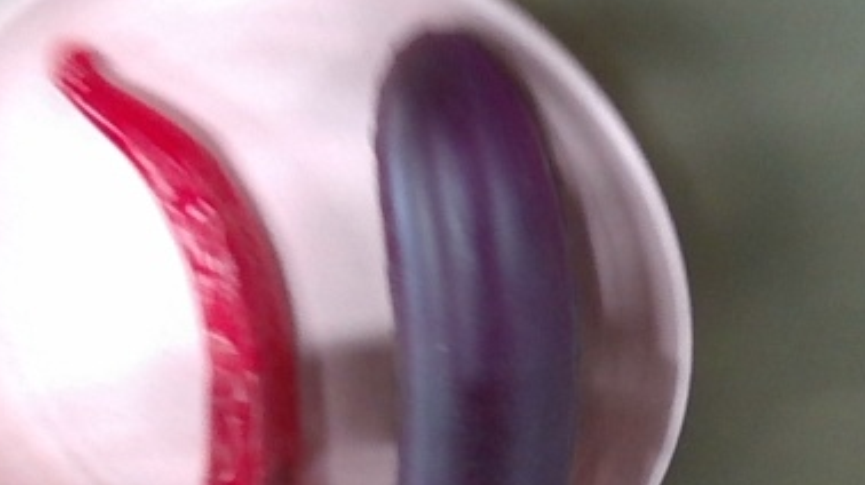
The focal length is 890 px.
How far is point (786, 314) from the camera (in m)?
0.222
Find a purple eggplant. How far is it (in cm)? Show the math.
Location: (465, 177)
Edge pixels: (401, 425), (572, 428)
Size in pixels = √((572 - 401)² + (428 - 425)²) = 171 px
Physical size ≈ 3.6 cm
Depth = focal length × physical size / size in pixels = 890 × 3.6 / 171 = 18.7 cm
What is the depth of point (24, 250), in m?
0.229
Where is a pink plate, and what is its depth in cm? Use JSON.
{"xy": [44, 321], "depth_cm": 23.8}
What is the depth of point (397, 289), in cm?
18.2
